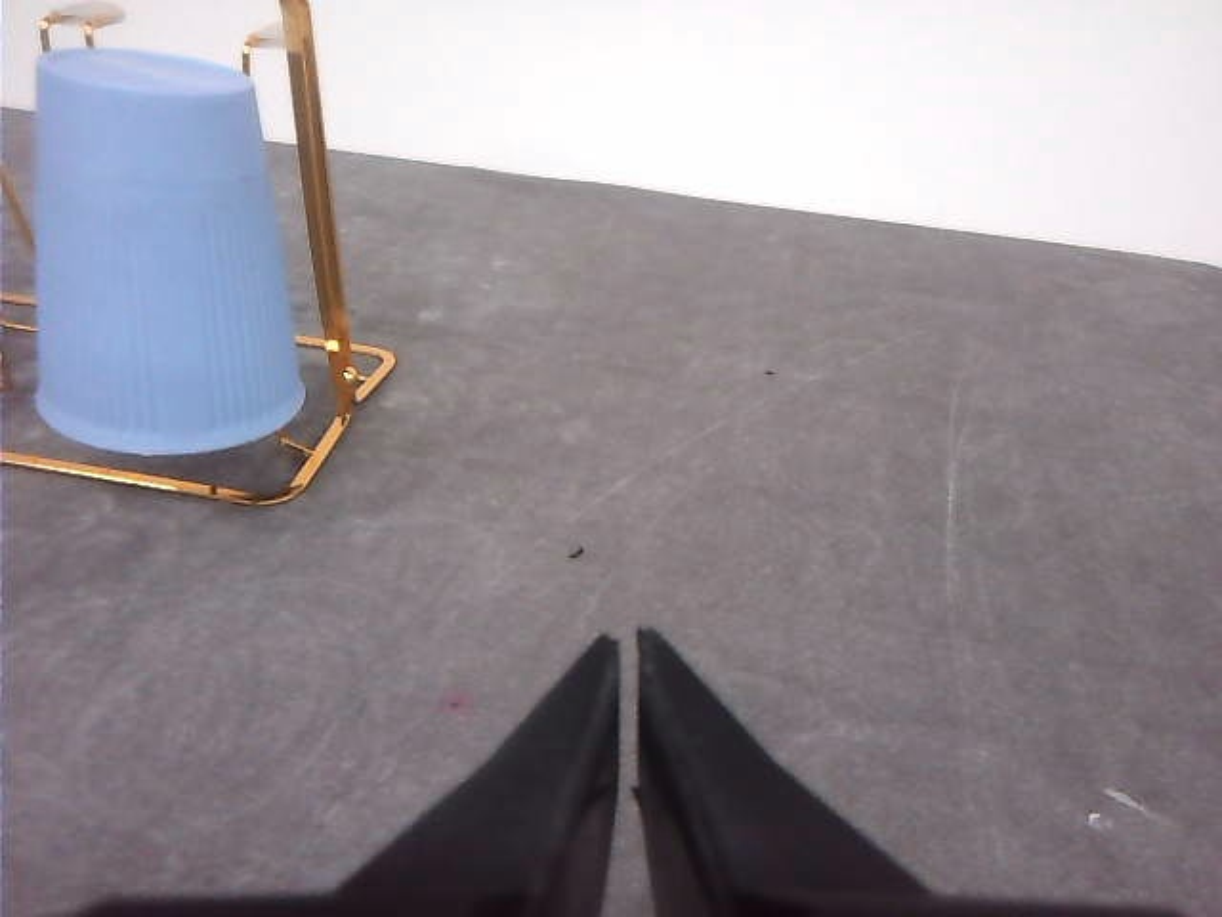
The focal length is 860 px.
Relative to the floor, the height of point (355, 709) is 0.0 cm.
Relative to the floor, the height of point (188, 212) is 11.5 cm.
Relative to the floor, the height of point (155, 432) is 4.9 cm.
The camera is 20.7 cm above the floor.
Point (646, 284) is 0.0 cm above the floor.
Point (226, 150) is 13.0 cm above the floor.
